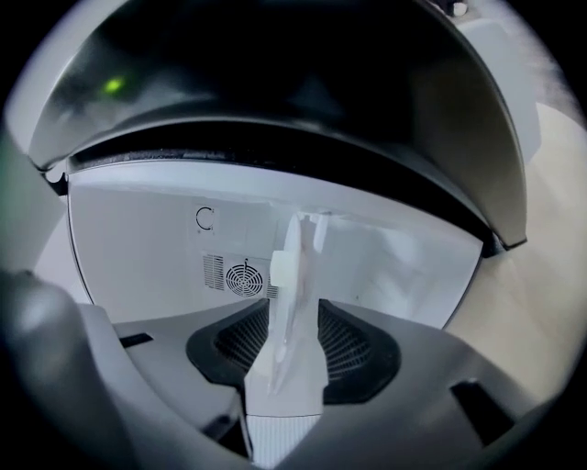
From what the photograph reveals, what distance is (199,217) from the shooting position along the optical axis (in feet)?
0.812

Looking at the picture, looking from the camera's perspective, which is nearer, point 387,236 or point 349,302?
point 387,236

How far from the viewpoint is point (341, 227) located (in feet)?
0.901

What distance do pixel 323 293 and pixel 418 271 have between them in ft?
0.693

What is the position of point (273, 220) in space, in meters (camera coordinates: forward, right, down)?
(0.258, -0.038, -0.024)

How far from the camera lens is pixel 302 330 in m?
0.314

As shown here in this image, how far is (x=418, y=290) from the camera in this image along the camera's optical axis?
5.68 inches

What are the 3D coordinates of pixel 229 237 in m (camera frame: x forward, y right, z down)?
(0.263, -0.128, 0.007)

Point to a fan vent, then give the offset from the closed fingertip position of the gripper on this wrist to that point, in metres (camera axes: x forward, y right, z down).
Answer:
(243,277), offset (0.171, -0.099, 0.040)

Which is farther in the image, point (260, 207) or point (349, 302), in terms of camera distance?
point (349, 302)

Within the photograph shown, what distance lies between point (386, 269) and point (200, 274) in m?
0.386

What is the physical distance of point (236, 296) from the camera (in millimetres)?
298

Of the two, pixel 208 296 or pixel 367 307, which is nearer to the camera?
pixel 367 307

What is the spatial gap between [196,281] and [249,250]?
16.4cm

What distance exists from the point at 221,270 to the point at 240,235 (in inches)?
3.77

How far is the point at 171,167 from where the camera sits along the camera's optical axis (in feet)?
0.144

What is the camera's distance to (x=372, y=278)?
0.802ft

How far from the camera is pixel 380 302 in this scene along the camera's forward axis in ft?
0.695
